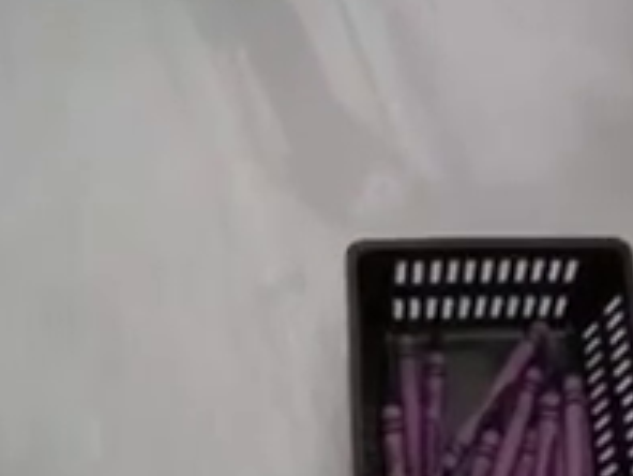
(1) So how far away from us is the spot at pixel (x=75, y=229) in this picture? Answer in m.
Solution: 0.483
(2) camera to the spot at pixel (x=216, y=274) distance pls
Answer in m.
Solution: 0.470
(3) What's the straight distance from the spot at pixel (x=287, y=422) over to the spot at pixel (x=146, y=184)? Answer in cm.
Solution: 13.5
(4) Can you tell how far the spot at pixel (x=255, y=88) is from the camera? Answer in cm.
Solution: 52.5
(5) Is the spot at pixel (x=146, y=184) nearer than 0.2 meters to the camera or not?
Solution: no
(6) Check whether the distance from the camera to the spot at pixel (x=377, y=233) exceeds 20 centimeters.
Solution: yes
